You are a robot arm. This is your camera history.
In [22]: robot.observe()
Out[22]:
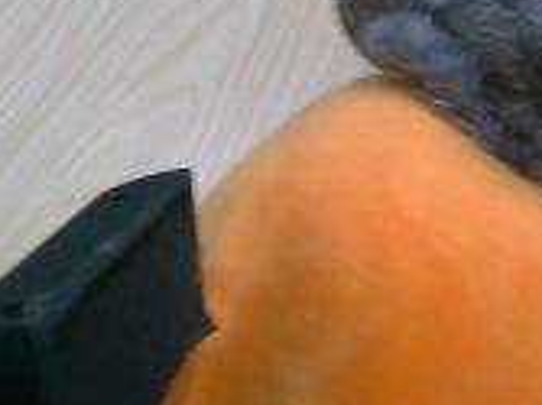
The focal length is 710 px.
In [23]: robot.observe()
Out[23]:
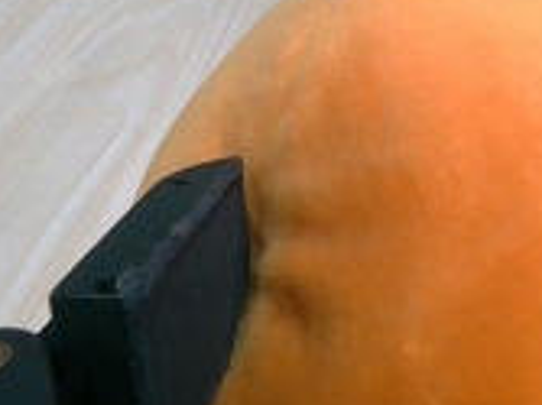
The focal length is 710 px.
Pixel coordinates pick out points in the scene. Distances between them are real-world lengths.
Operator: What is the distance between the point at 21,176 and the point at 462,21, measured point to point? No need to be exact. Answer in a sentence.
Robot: In the real scene, the point at 21,176 and the point at 462,21 are separated by 16 cm, point to point.
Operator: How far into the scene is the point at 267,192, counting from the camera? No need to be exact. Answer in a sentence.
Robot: The z-distance from the camera to the point at 267,192 is 9 cm.
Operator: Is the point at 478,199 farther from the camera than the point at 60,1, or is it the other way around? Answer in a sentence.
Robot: In this photo, of the point at 478,199 and the point at 60,1, the more distant one is the point at 60,1.
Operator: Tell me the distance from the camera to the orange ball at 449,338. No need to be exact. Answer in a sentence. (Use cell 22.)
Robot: The camera sees the orange ball at 449,338 at a depth of 11 cm.
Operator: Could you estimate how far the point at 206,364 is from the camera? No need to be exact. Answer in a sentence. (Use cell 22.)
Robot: Along the camera's viewing axis, the point at 206,364 is 11 cm out.
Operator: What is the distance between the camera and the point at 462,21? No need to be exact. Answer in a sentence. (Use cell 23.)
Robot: The depth of the point at 462,21 is 8 cm.
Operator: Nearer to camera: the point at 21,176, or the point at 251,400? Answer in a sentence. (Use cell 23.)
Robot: Weighing the point at 21,176 against the point at 251,400 for camera distance, the nearer is the point at 251,400.
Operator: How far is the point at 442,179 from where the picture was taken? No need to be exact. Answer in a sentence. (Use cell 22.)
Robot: The depth of the point at 442,179 is 12 cm.
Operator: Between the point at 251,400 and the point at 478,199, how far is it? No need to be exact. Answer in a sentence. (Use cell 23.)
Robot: As the crow flies, the point at 478,199 to the point at 251,400 is 4 cm.
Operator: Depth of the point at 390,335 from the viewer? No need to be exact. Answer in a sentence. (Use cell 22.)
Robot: The distance from the camera to the point at 390,335 is 12 cm.
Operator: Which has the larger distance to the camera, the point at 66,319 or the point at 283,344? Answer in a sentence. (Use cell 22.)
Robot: Looking at the point at 66,319 and the point at 283,344, the one further back is the point at 283,344.
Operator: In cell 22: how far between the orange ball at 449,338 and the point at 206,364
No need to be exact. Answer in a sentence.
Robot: From the orange ball at 449,338 to the point at 206,364 it is 4 cm.
